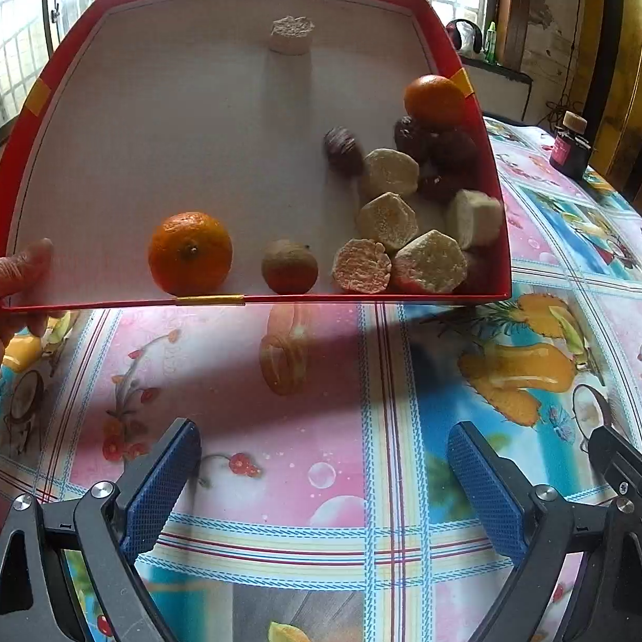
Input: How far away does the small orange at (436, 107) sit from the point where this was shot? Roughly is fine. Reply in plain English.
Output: 11 centimetres or so.
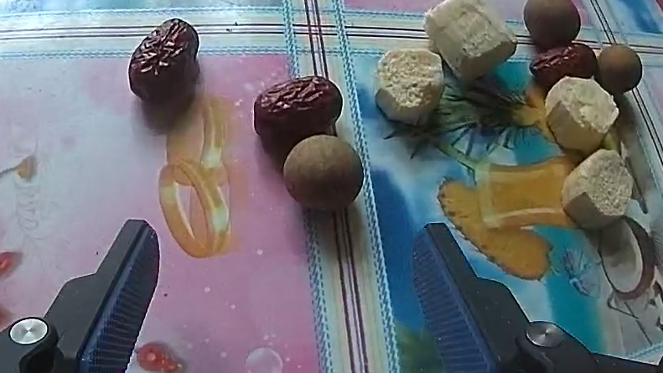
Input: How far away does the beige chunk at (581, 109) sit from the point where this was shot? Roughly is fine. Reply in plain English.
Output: 17 centimetres or so.
